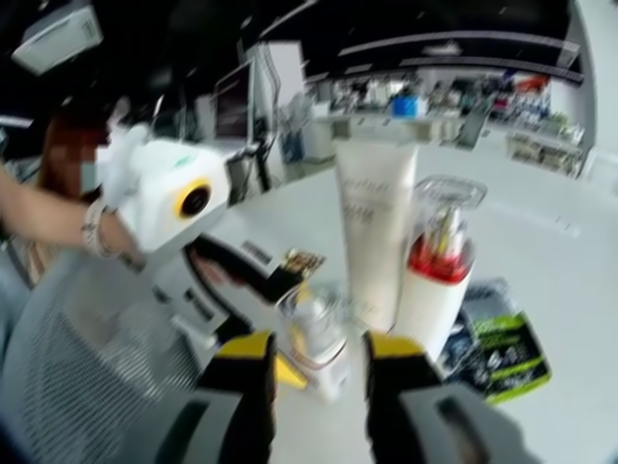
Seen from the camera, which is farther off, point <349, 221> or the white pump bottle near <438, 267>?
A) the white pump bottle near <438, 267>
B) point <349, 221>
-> B)
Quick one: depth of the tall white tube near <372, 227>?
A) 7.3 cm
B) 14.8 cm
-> B)
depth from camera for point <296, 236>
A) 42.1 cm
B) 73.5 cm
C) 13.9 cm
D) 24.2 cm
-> A)
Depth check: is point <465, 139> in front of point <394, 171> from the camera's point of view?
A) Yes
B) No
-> B)
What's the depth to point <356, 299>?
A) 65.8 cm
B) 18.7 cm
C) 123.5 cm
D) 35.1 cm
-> B)
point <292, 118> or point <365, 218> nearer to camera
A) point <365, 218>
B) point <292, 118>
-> A)
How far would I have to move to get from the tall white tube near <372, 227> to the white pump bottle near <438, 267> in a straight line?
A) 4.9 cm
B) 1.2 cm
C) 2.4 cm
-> A)
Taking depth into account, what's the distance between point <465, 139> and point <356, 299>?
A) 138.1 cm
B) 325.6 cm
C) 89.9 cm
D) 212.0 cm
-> D)
